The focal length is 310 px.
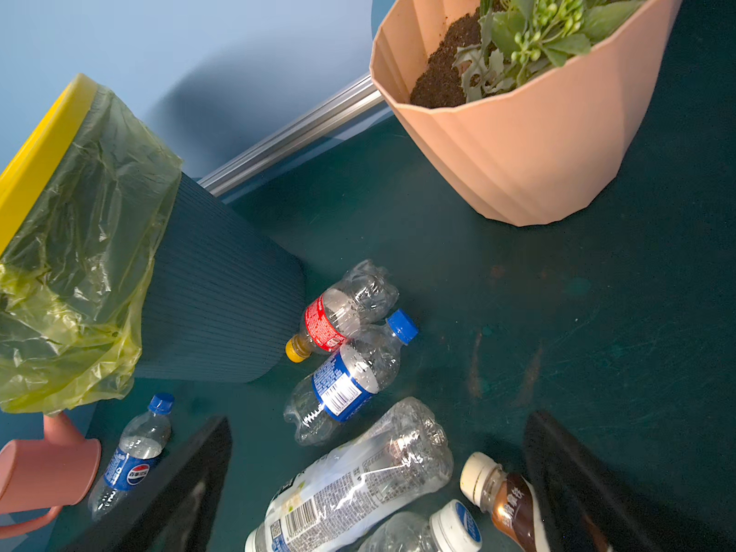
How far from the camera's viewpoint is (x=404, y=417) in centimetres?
26.5

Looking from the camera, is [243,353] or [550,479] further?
[243,353]

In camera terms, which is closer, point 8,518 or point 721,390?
point 721,390

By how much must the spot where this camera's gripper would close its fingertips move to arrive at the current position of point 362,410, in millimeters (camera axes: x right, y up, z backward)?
(-4, -90, -247)

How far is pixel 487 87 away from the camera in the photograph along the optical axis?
209 mm

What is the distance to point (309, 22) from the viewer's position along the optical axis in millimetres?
377

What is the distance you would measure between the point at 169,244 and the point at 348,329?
0.187 meters

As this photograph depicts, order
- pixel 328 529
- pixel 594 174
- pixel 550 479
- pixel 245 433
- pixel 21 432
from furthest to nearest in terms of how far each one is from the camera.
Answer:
1. pixel 21 432
2. pixel 245 433
3. pixel 328 529
4. pixel 594 174
5. pixel 550 479

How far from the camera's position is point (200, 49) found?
40.4cm

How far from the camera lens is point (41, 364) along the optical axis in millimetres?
232

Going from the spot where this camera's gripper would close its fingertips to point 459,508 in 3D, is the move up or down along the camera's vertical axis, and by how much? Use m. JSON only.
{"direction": "down", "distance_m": 0.115}

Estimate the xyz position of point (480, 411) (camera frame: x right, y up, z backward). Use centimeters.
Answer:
(10.1, -11.1, -28.3)

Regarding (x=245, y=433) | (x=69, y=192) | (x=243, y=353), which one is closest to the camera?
(x=69, y=192)

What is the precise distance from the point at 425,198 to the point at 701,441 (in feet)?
1.008

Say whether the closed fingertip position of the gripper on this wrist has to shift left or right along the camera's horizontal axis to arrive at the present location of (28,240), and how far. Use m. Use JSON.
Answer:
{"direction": "left", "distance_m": 0.214}

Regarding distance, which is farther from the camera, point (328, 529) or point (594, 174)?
point (328, 529)

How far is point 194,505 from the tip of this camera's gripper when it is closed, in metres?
0.050

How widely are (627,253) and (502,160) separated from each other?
0.495 ft

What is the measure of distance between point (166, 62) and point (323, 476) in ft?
1.726

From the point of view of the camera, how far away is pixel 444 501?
0.275 meters

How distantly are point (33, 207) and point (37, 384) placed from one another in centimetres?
13.5

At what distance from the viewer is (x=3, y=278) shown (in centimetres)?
19.1

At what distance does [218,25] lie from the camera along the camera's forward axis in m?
0.379

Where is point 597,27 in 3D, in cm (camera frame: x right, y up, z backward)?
(12.1, 12.3, -15.4)

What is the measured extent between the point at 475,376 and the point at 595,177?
0.188 m

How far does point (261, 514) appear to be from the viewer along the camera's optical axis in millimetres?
368

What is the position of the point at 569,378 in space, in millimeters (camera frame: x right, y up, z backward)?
(163, -77, -256)
